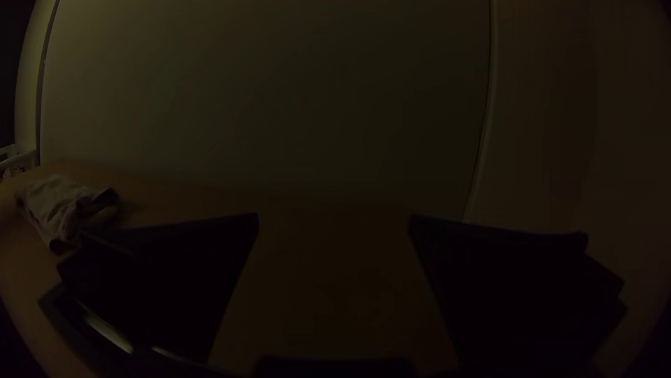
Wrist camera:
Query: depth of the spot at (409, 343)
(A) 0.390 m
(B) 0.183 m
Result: (B) 0.183 m
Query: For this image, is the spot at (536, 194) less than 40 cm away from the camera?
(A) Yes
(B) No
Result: (B) No
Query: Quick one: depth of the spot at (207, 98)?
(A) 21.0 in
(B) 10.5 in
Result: (A) 21.0 in
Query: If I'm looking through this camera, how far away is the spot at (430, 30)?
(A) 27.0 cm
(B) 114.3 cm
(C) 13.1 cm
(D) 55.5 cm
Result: (D) 55.5 cm
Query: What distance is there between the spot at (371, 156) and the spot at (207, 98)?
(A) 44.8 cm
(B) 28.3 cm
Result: (A) 44.8 cm
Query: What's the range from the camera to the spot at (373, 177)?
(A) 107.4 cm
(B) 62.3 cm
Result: (B) 62.3 cm
